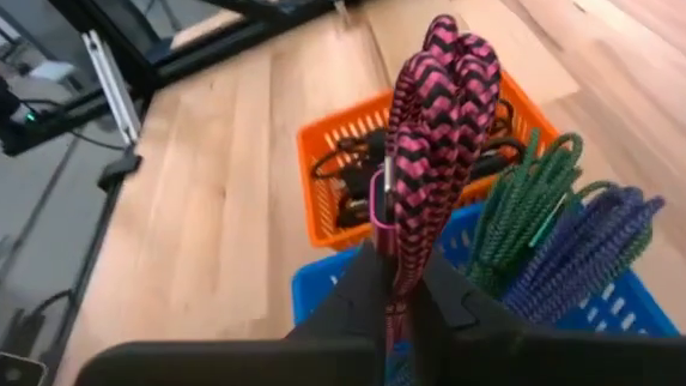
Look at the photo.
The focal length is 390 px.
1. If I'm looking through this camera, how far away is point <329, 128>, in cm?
About 29.8 centimeters from the camera.
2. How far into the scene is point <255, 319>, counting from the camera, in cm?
Approximately 27.9 centimeters.
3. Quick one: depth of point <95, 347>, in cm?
Approximately 32.1 centimeters.
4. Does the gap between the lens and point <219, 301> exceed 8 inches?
Yes.
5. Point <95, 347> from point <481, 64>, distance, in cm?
That's roughly 37.3 centimeters.
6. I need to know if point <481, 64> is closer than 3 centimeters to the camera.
No.
